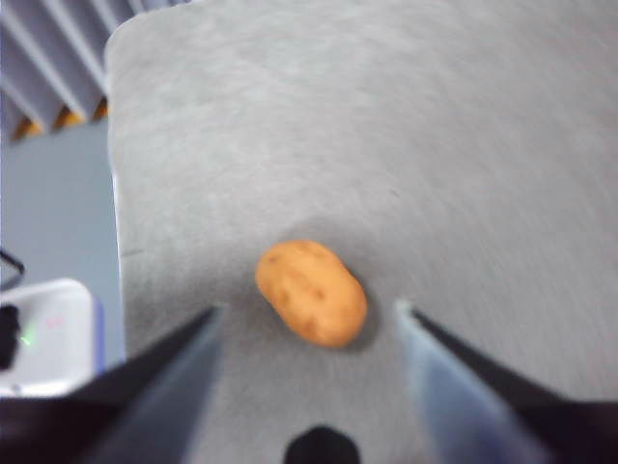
Prompt: Teleop here, how wide is the orange-brown potato so I can set the jaws in cm? Just the number.
Response: 5.9

Prompt: Measure the orange-brown potato for me, longest side. In cm, please. Just the number.
Response: 8.9

Prompt: Of the dark grey table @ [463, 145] and the orange-brown potato, which sits deeper in the scene?
Response: dark grey table

Prompt: What distance is there between the dark grey table and the orange-brown potato @ [311, 291] in cm? Just the number.
Response: 21.5

